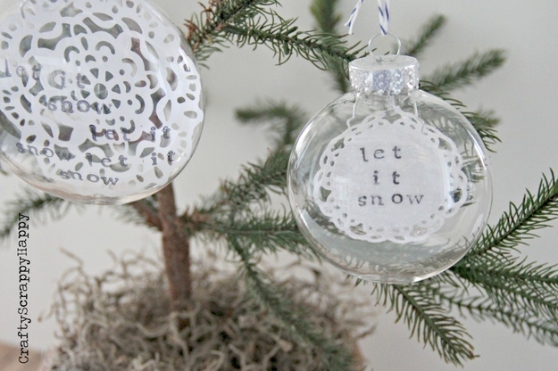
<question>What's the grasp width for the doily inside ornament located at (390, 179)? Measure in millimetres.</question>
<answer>57 mm</answer>
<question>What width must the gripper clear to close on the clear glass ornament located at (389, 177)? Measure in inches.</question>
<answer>3.0 in</answer>
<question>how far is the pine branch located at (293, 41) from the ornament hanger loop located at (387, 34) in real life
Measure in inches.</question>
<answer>1.8 in</answer>
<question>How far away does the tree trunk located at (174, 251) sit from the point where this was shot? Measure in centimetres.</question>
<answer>51.2 cm</answer>
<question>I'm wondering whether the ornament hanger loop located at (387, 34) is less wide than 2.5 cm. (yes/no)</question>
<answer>yes</answer>
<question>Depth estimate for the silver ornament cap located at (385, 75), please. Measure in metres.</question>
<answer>0.339 m</answer>
